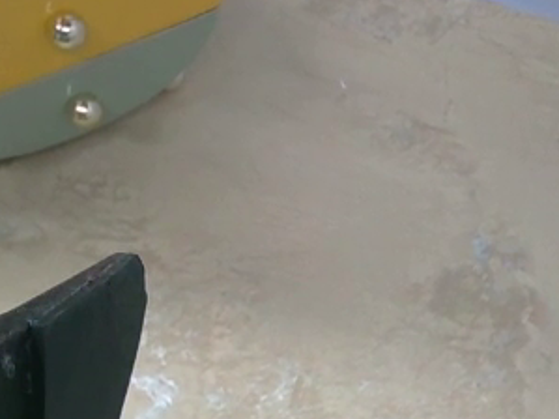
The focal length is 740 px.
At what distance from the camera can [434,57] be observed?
62.5cm

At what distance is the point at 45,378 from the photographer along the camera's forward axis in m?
0.110

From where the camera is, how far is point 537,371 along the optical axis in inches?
19.73

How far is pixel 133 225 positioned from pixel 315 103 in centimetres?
17.3

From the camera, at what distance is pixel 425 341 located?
0.506m

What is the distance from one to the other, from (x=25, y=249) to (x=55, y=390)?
424mm

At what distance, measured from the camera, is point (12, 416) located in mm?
100

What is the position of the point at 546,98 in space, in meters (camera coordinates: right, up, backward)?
(0.233, 0.097, -0.616)

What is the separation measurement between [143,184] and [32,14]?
0.160 m

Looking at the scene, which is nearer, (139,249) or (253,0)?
(139,249)

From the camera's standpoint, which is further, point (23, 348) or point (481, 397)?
point (481, 397)

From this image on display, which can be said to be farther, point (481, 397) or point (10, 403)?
point (481, 397)

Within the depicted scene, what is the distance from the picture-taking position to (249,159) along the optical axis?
0.561 m

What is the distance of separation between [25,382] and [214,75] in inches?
20.01

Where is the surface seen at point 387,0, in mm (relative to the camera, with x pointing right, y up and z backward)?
(98, 188, -652)

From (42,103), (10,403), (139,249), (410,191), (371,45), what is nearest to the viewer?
(10,403)

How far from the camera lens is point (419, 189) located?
56.2 centimetres

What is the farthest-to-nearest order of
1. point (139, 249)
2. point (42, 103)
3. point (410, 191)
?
point (410, 191) > point (139, 249) > point (42, 103)

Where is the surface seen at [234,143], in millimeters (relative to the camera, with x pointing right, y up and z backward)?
(-33, 51, -567)

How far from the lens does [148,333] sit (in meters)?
0.494

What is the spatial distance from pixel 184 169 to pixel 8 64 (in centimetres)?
15.3

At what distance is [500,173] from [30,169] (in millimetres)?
354

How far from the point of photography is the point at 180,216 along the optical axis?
0.535 metres
